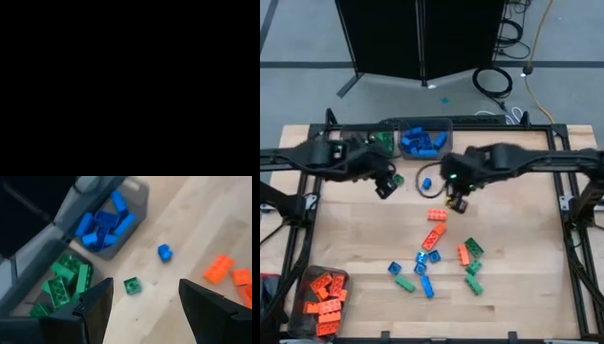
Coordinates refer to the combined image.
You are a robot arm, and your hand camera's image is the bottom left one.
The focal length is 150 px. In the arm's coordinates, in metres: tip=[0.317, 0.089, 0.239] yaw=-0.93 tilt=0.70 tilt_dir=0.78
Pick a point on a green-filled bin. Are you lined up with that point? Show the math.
Green-filled bin: at (52, 288)
Going straight down, the gripper lands at: (150, 306)
Error right in the picture: about -0.211 m
Error up in the picture: about 0.037 m
Picture right, in the arm's axes = (cos(yaw), sin(yaw)) = (cos(-0.93), sin(-0.93)) = (0.598, -0.802)
Picture up, in the arm's axes = (-sin(yaw), cos(yaw)) = (0.802, 0.598)
Move = error right * picture right + error up * picture up = -0.211 * (0.598, -0.802) + 0.037 * (0.802, 0.598) = (-0.097, 0.191) m
Target = tip + move = (0.317, 0.089) + (-0.097, 0.191) = (0.220, 0.280) m
Length of the move = sqrt((-0.097)^2 + 0.191^2) = 0.214 m
Lined up (within 0.02 m)? 0.214 >= 0.02, so no
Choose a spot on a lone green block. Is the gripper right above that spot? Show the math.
Lone green block: at (132, 286)
Going straight down, the gripper lands at: (150, 306)
Error right in the picture: about -0.039 m
Error up in the picture: about 0.045 m
Picture right, in the arm's axes = (cos(yaw), sin(yaw)) = (cos(-0.93), sin(-0.93)) = (0.598, -0.802)
Picture up, in the arm's axes = (-sin(yaw), cos(yaw)) = (0.802, 0.598)
Move = error right * picture right + error up * picture up = -0.039 * (0.598, -0.802) + 0.045 * (0.802, 0.598) = (0.013, 0.058) m
Target = tip + move = (0.317, 0.089) + (0.013, 0.058) = (0.330, 0.147) m
Length of the move = sqrt(0.013^2 + 0.058^2) = 0.059 m
Lined up (within 0.02 m)? 0.059 >= 0.02, so no
